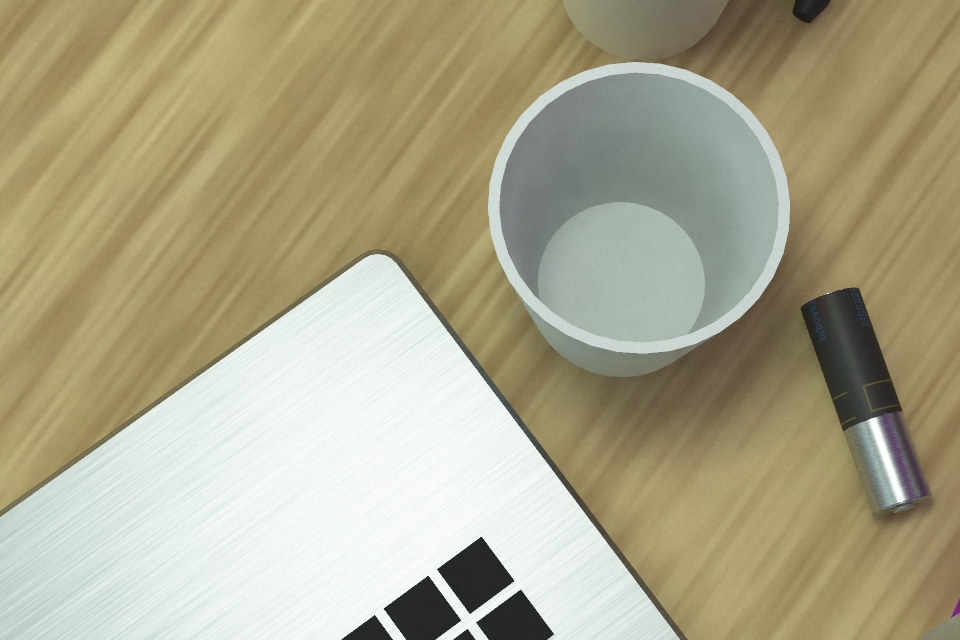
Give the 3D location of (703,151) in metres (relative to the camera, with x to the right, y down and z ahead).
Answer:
(0.063, -0.047, 0.688)

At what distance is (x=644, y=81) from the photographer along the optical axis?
0.662 m

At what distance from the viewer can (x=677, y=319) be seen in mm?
731

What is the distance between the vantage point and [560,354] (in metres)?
0.731

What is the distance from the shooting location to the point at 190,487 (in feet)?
2.336

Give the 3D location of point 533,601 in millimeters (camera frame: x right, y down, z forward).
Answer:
(15, 81, 705)

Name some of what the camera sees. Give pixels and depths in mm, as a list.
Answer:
- battery (866, 401): 711 mm

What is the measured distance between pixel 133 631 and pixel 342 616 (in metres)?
0.060

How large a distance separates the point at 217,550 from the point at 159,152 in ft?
0.413

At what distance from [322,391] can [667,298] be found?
10.7 centimetres

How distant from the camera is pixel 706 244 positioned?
2.381 ft

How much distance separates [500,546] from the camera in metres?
0.708

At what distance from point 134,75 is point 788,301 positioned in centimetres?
21.1

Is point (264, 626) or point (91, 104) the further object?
point (91, 104)

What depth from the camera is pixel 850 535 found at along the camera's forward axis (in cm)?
72.1

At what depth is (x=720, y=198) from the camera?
699 mm

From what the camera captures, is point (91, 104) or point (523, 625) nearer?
point (523, 625)
